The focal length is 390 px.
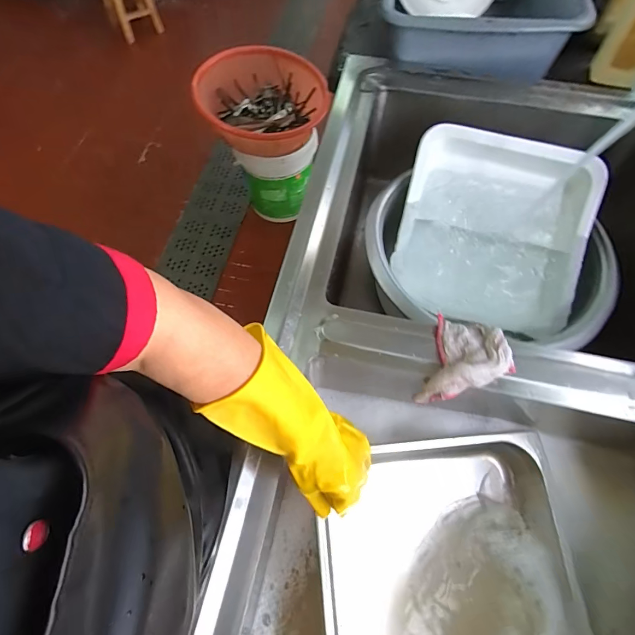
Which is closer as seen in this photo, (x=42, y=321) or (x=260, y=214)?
(x=42, y=321)

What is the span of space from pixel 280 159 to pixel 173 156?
2.739 feet

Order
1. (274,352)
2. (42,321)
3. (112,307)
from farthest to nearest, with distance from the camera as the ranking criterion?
(274,352)
(112,307)
(42,321)

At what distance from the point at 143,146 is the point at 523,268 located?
1.82 metres

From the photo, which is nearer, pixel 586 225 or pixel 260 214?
pixel 586 225

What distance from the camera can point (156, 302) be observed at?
0.25m

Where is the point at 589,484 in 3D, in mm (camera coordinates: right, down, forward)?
(430, 264, 619)

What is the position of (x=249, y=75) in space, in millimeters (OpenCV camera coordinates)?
(-237, -842, 1366)

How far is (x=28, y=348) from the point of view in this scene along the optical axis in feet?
0.63

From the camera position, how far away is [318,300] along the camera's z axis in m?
0.55

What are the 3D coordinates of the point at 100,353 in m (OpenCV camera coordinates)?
(-0.127, 0.021, 0.229)

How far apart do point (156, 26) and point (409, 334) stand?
2.58m

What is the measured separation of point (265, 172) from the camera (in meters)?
1.38

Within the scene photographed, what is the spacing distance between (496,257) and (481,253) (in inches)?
1.07

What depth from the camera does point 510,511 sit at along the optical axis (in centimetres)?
59.6

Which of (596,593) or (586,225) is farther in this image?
(586,225)

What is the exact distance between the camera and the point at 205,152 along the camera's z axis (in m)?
1.89

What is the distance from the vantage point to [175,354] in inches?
10.73

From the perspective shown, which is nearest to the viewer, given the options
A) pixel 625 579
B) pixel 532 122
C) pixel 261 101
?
pixel 625 579

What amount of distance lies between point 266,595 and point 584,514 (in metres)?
0.49

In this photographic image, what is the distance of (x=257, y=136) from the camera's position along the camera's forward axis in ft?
3.92

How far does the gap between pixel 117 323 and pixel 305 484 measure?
265 millimetres

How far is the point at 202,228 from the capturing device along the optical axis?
63.22 inches
